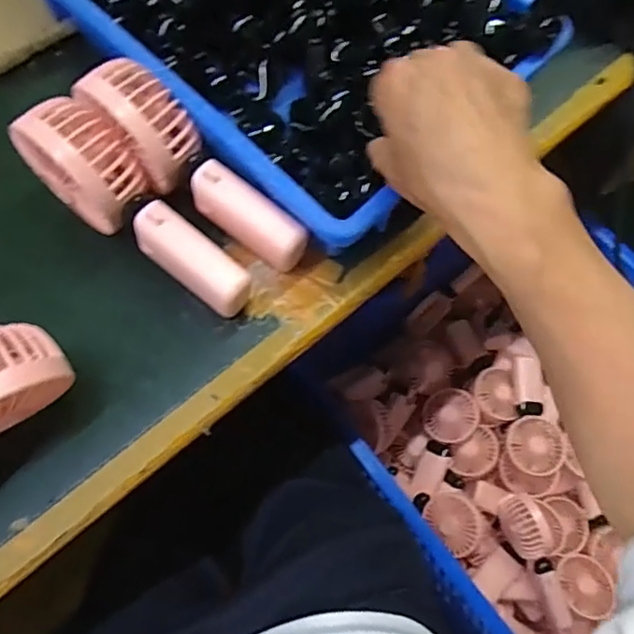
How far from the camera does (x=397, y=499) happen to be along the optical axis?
0.650 meters

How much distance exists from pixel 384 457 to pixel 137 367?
61.0 centimetres

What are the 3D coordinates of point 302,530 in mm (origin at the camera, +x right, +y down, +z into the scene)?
(-15, 227, 603)

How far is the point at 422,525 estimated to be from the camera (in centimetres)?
63.7

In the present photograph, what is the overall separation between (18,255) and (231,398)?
0.671ft

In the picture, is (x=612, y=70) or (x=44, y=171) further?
(x=612, y=70)

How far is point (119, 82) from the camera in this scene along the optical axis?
14.14 inches

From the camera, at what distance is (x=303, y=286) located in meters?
0.400

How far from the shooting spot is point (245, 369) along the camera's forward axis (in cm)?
37.9

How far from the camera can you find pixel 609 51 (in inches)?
18.51

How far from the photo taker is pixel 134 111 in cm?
35.3

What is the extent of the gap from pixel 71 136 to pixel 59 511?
23.0 cm

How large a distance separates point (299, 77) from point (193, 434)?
0.278 metres

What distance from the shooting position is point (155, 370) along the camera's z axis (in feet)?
1.313

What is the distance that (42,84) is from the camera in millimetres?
475

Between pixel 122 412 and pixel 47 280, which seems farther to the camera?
pixel 47 280

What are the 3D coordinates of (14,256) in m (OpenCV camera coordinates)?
(-0.228, -0.046, 0.428)

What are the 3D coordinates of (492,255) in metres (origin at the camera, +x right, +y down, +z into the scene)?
(0.087, -0.030, 0.280)

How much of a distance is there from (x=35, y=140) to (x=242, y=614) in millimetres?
388

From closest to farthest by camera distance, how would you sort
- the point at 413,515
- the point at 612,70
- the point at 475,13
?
the point at 475,13 → the point at 612,70 → the point at 413,515

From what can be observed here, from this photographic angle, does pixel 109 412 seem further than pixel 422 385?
No

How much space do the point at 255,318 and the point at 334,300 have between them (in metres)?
0.056

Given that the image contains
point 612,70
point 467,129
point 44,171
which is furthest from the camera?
point 612,70
